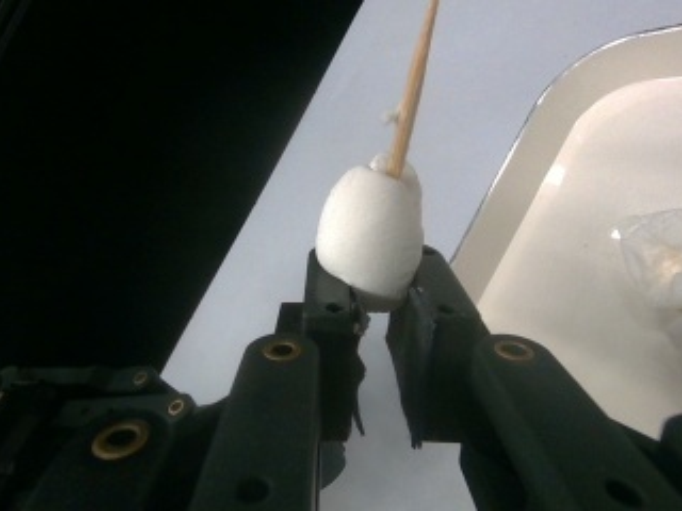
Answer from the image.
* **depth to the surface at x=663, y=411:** 130 millimeters.
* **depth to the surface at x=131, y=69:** 857 millimeters.
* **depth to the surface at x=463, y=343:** 78 millimeters.
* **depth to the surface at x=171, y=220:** 948 millimeters.
